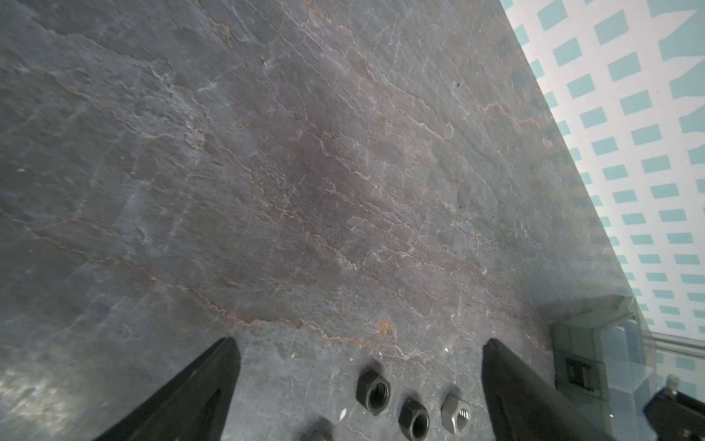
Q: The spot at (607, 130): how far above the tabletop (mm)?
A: 46
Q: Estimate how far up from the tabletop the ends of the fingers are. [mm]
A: 71
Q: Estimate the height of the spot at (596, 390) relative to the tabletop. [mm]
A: 42
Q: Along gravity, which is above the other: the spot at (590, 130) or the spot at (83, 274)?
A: spot at (590, 130)
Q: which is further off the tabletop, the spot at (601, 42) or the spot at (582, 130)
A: spot at (601, 42)
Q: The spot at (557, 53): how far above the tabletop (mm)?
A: 26
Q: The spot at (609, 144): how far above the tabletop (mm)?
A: 43
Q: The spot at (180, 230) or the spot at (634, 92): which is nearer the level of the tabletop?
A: spot at (180, 230)
